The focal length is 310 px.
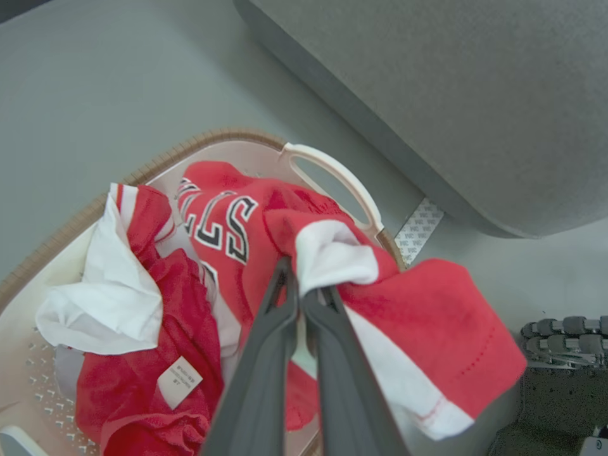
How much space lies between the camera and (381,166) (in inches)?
19.23

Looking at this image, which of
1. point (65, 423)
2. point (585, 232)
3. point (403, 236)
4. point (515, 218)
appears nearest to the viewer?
point (65, 423)

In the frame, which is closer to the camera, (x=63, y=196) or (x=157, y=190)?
(x=157, y=190)

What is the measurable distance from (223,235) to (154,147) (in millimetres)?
345

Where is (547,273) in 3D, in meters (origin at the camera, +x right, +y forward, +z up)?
(0.401, 0.503, -0.076)

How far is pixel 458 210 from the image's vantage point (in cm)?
41.3

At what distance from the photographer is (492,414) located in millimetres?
387

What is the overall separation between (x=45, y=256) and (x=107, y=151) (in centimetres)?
23.1

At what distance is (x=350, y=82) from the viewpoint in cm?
37.0

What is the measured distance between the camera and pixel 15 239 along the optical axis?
327 millimetres

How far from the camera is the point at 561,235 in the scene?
545 mm

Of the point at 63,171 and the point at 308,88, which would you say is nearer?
the point at 63,171

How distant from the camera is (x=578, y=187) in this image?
11.25 inches

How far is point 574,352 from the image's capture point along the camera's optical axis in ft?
1.10

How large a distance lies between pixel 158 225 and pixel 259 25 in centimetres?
32.0

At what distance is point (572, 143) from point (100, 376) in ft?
1.46

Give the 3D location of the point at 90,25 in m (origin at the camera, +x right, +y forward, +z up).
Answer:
(-0.318, 0.446, 0.304)

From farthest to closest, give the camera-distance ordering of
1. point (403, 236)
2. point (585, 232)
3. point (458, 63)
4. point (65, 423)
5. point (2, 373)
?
point (585, 232), point (403, 236), point (458, 63), point (65, 423), point (2, 373)

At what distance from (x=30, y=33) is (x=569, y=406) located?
0.84 meters

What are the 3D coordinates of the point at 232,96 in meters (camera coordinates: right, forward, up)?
(-0.107, 0.466, 0.197)

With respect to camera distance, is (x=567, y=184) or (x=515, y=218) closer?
(x=567, y=184)

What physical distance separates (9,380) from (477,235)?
22.62 inches

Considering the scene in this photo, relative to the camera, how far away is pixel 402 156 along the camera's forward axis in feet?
1.34
